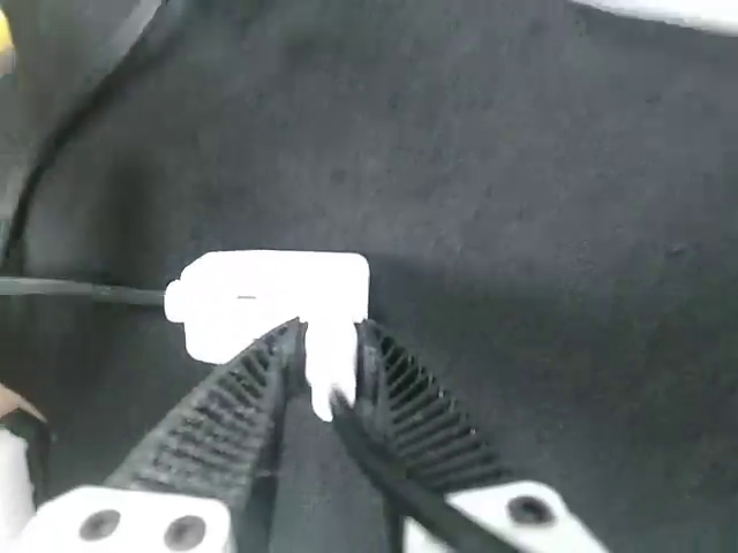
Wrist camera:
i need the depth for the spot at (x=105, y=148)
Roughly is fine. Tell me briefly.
Somewhere near 6in.
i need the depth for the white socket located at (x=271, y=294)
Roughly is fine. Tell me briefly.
Somewhere near 6in.
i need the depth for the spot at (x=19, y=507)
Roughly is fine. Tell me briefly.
Somewhere near 7in.
